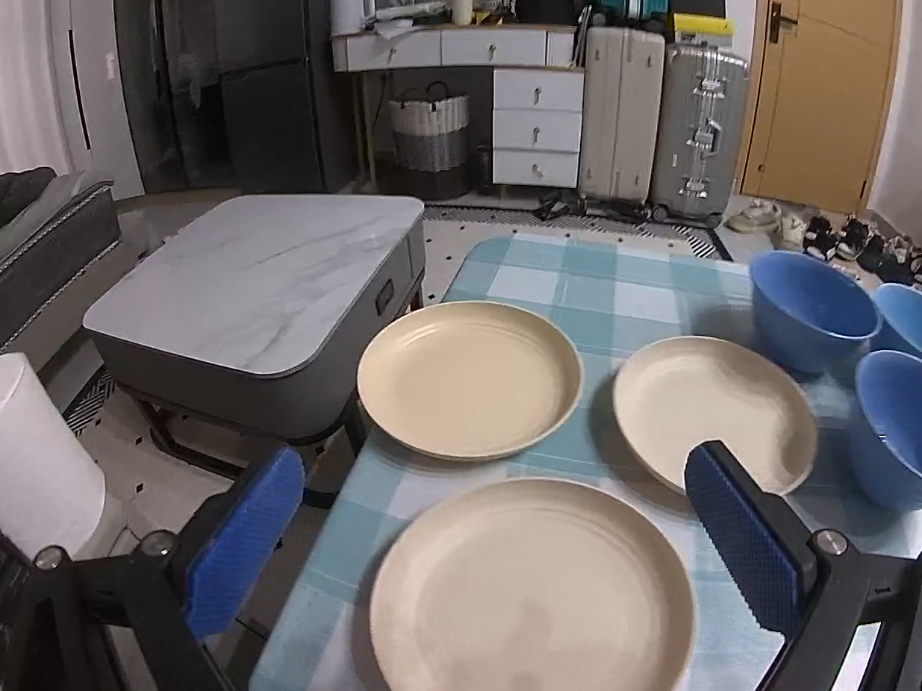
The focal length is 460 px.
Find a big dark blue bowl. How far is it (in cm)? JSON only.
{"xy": [811, 328], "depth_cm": 35.2}
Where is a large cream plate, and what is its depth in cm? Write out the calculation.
Pixel: (470, 379)
Edges: (357, 380), (581, 380)
Apparent span = 581 - 357 = 224 px
Real span ~ 19.3 cm
Depth = focal length * real span / apparent span = 460 * 19.3 / 224 = 39.6 cm
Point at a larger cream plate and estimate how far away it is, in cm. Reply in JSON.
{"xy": [533, 615], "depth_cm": 23.7}
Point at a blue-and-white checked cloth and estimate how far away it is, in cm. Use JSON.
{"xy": [637, 298], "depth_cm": 53.5}
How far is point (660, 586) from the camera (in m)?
0.243
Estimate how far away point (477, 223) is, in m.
1.719
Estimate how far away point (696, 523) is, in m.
0.293
